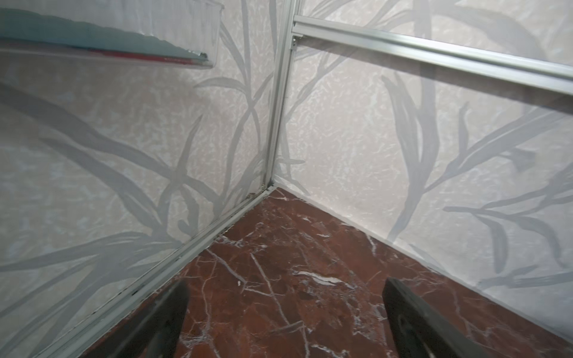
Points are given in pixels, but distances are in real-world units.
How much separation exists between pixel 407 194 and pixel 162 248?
0.554 m

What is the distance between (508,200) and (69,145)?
0.707 meters

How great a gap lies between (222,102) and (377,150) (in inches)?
14.27

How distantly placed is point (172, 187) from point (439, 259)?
2.045 ft

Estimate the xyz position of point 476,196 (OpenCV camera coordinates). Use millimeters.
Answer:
(396, 37, 415)

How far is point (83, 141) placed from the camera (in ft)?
0.782

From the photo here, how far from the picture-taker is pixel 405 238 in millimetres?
518

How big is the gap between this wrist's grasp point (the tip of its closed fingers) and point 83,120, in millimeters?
293

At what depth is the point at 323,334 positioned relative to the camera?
0.320m

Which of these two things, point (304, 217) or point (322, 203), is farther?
point (322, 203)

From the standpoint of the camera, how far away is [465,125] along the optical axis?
0.385 m

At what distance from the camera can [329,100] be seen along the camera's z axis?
0.489m

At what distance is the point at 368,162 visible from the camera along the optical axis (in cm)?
49.8

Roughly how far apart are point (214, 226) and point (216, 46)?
368 mm

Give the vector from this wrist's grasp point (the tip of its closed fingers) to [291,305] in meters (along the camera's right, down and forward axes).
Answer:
(0.012, 0.155, 0.252)

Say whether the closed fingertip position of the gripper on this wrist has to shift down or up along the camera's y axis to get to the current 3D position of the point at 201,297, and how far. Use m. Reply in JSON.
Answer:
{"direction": "down", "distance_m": 0.133}

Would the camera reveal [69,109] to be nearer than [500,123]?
Yes

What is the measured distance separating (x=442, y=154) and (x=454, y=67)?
0.509 ft

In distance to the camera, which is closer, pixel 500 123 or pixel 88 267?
pixel 88 267

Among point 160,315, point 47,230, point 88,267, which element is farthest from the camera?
point 88,267

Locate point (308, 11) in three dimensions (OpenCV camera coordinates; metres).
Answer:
(0.050, -0.344, 0.442)

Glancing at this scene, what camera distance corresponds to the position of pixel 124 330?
6.3 centimetres

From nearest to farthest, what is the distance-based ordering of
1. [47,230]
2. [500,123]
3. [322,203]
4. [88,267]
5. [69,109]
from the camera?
[69,109], [47,230], [88,267], [500,123], [322,203]

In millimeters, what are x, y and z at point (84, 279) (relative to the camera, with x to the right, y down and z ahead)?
(-300, 142, 299)

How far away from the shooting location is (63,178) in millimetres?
236

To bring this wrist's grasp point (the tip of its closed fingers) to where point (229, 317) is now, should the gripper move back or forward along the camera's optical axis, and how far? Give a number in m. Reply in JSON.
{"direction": "forward", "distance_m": 0.220}

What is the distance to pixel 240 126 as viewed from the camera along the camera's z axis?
47.0 cm
